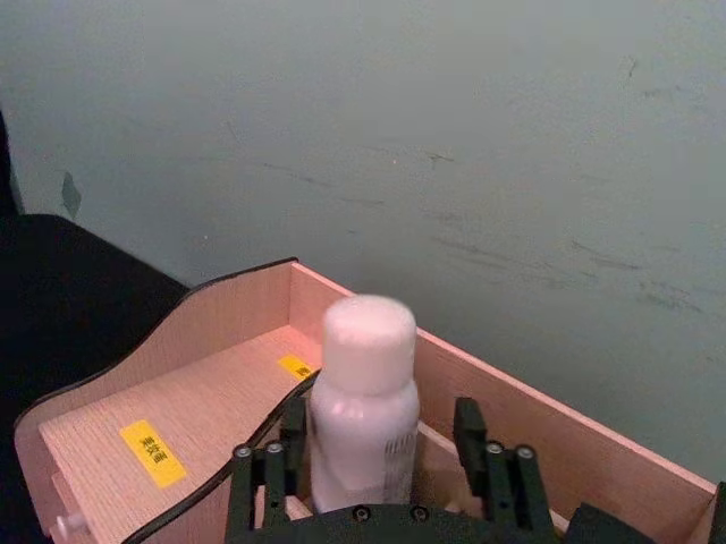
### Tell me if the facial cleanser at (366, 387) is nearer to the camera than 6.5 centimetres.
no

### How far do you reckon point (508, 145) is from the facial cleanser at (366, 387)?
around 19.8 centimetres

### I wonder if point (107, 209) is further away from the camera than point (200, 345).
yes

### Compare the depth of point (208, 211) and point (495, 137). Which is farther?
point (208, 211)

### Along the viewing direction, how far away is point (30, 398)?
around 36.8 centimetres

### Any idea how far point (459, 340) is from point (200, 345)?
around 19.5 centimetres

